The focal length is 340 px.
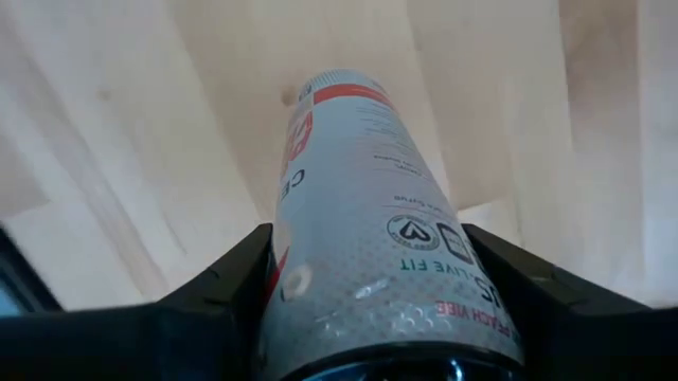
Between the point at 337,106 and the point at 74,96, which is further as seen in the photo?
the point at 74,96

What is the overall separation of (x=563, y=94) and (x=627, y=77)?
4.5 cm

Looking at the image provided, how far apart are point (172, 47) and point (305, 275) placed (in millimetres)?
215

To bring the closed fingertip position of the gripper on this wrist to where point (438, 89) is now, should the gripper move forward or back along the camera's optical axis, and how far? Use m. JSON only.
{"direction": "forward", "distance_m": 0.128}

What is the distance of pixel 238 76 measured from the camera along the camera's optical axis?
23.2cm

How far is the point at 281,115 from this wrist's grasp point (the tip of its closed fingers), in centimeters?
15.8

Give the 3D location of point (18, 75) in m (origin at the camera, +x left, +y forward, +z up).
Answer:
(0.214, 0.230, 0.077)

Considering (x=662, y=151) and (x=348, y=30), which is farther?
(x=662, y=151)

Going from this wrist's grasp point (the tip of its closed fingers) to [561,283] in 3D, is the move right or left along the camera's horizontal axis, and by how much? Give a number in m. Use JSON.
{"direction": "right", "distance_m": 0.036}

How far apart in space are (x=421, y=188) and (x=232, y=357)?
62 millimetres

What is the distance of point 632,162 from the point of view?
256 millimetres

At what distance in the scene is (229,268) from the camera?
0.078 meters

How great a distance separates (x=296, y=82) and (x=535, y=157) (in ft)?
0.596

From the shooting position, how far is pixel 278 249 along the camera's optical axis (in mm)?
88

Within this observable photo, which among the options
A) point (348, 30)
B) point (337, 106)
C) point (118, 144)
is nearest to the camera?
point (337, 106)

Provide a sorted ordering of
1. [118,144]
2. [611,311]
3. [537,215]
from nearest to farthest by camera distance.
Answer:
[611,311] → [118,144] → [537,215]

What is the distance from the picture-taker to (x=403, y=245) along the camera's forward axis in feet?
0.242

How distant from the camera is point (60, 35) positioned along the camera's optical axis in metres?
0.222

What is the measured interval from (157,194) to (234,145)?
0.072 metres

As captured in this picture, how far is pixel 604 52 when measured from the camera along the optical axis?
0.759 ft

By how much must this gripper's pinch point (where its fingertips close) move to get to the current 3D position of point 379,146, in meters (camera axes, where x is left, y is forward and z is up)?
(-0.003, 0.002, 0.033)

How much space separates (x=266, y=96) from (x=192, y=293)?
7.53 inches

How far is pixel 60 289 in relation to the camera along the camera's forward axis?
0.932 feet

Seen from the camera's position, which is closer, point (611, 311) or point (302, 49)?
point (611, 311)

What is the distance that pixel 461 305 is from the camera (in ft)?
0.215

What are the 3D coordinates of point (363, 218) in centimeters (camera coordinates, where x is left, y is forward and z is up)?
(-0.6, 8.0, -0.7)

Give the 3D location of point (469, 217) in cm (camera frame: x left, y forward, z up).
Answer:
(-10.2, 26.8, -2.1)
